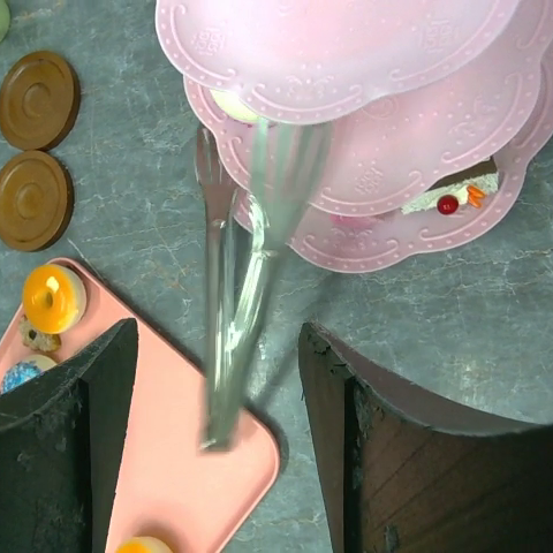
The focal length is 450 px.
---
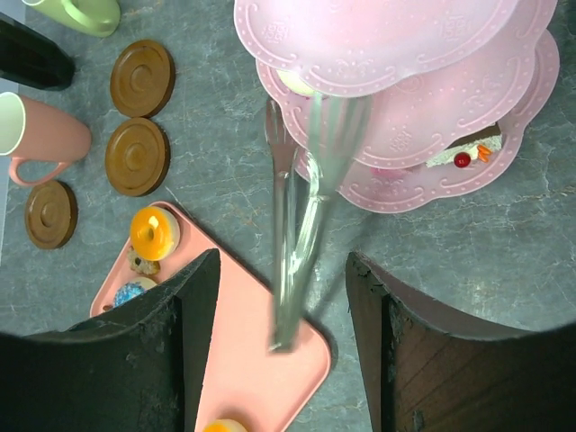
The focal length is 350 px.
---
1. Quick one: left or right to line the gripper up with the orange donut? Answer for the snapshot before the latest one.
Left.
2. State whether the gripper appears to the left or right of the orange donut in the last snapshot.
Right.
